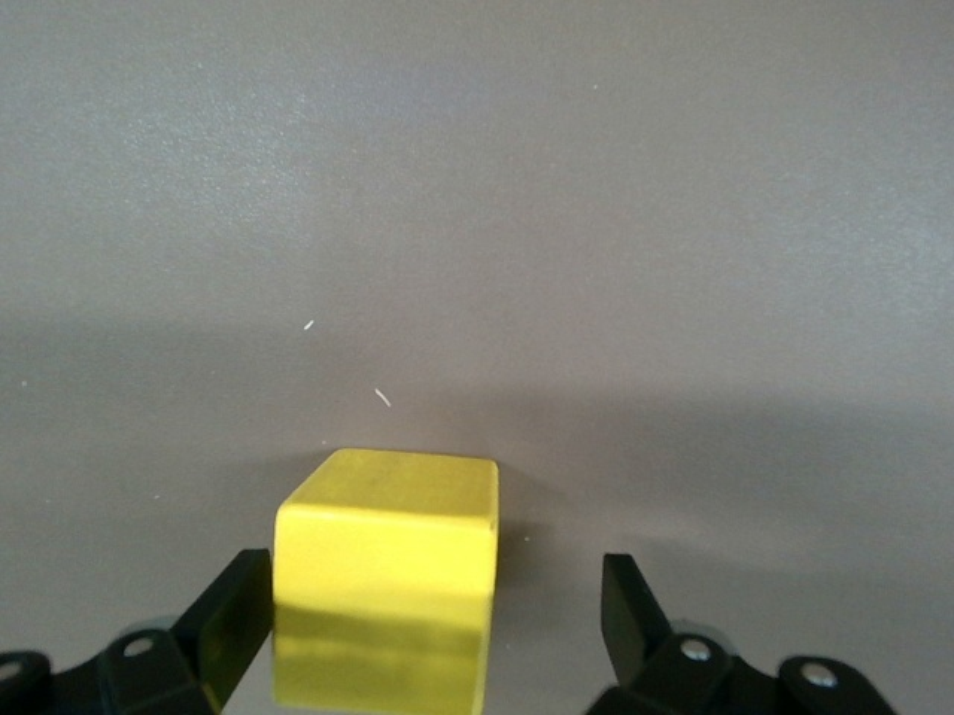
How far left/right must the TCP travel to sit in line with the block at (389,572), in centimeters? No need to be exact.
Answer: left: 1cm
